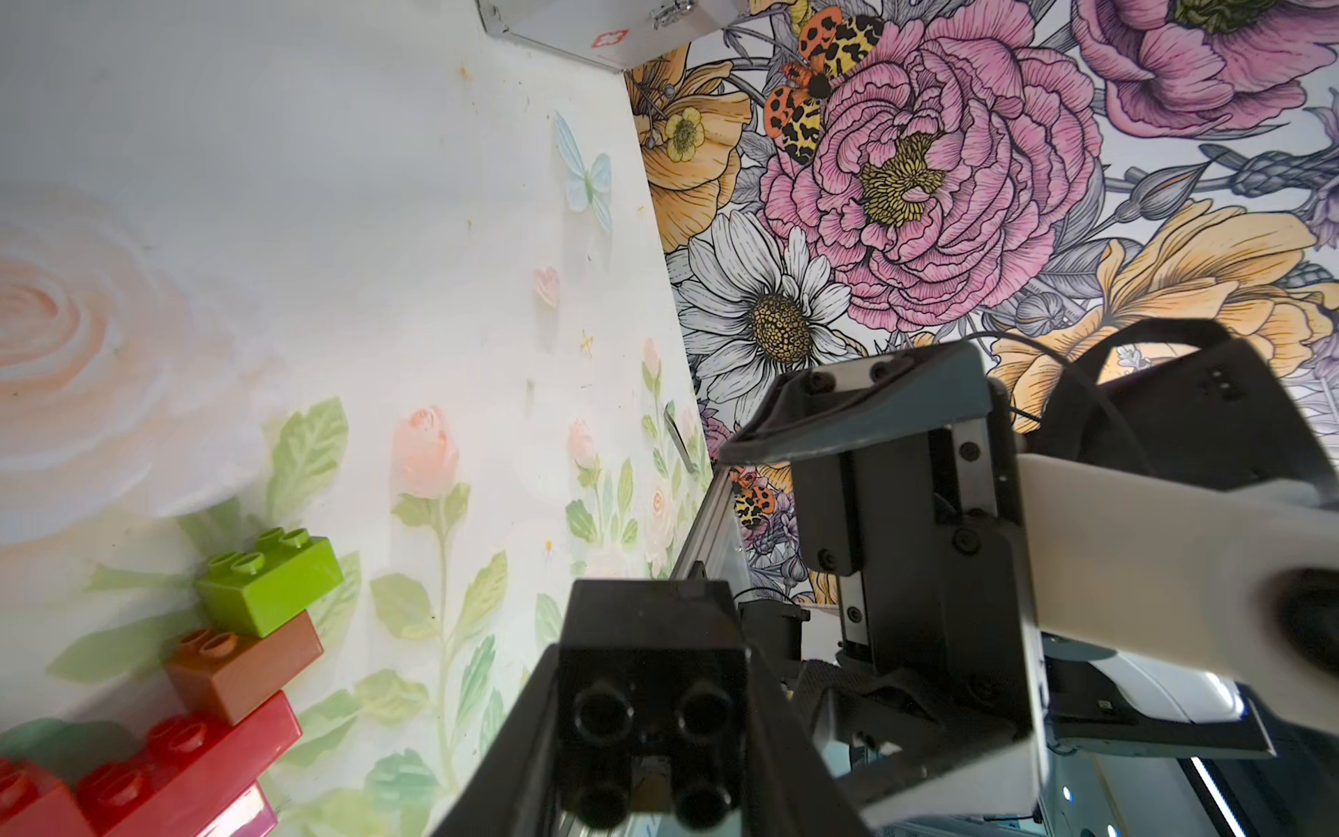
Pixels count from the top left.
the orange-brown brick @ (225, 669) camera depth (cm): 16
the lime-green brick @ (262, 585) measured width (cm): 3
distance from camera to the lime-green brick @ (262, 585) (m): 0.17
